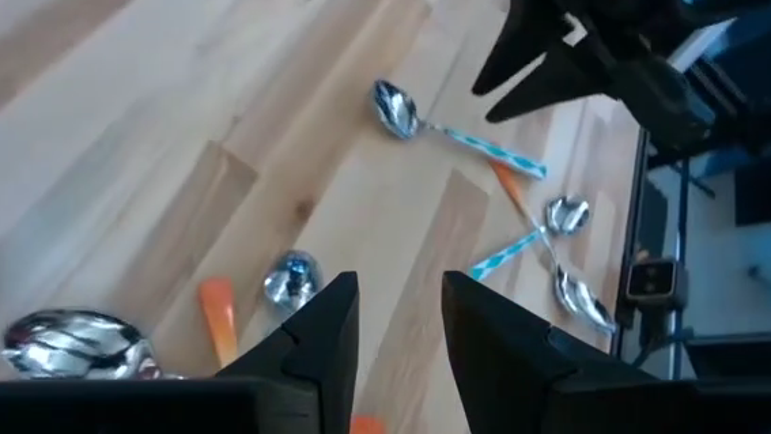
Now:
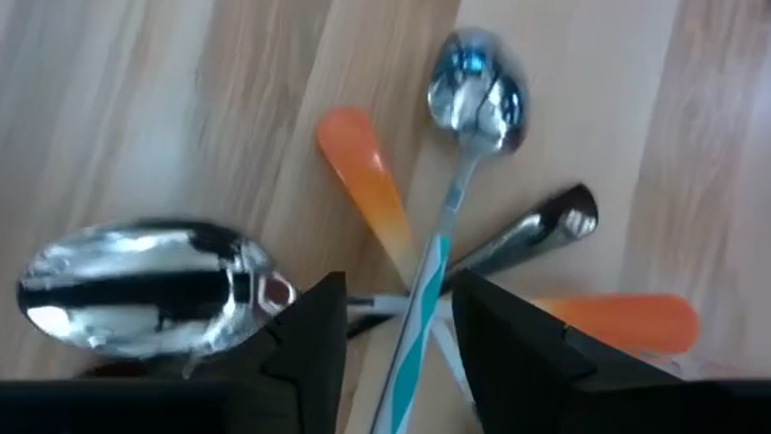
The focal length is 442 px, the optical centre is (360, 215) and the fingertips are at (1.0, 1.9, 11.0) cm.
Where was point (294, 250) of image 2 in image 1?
[166, 349]
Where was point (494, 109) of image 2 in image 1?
[302, 295]
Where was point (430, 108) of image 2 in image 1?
[265, 288]
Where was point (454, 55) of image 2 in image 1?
[290, 261]
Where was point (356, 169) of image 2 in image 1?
[216, 312]
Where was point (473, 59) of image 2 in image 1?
[300, 266]
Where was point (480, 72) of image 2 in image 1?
[301, 274]
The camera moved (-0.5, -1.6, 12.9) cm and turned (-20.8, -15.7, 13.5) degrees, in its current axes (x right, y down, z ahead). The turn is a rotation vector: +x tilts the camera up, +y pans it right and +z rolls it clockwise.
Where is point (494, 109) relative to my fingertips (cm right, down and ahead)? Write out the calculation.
In image 1: (302, 295)
Lens distortion: small
With the camera's turn undone = (302, 295) rotated by (20.8, 15.7, -13.5) degrees = (425, 130)
Shift in x = 425 − 494 = -69 px
Pixels from centre = 425 − 360 = 65 px
Depth = (focal length × move right − pixels from centre × move ahead) ÷ shift = (442 × (-0.5) − 65 × 12.9) ÷ (-69) = (-221 − 838.5) ÷ (-69) = -1059.5 ÷ (-69) = 15.4 cm
Right of the camera = (x − centre x) × depth ÷ focal length = (494 − 360) × 15.4 ÷ 442 = 4.7 cm
Down from the camera = (y − centre y) × depth ÷ focal length = (109 − 215) × 15.4 ÷ 442 = -3.7 cm
Offset = (right, down, depth) − fingertips = (4.7, -3.7, 15.4) − (1.0, 1.9, 11.0) = (3.7, -5.6, 4.4) cm
Between the fingers? no
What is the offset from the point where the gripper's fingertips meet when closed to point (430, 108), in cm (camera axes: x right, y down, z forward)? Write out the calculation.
In image 1: (265, 288)
Lens distortion: small
With the camera's turn undone = (265, 288) rotated by (20.8, 15.7, -13.5) degrees = (388, 132)
Shift in x = 388 − 430 = -42 px
Pixels from centre = 388 − 360 = 28 px
Depth = (focal length × move right − pixels from centre × move ahead) ÷ shift = (442 × (-0.5) − 28 × 12.9) ÷ (-42) = (-221 − 361.2) ÷ (-42) = -582.2 ÷ (-42) = 13.9 cm
Right of the camera = (x − centre x) × depth ÷ focal length = (430 − 360) × 13.9 ÷ 442 = 2.2 cm
Down from the camera = (y − centre y) × depth ÷ focal length = (108 − 215) × 13.9 ÷ 442 = -3.4 cm
Offset = (right, down, depth) − fingertips = (2.2, -3.4, 13.9) − (1.0, 1.9, 11.0) = (1.2, -5.3, 2.9) cm
Between the fingers? no
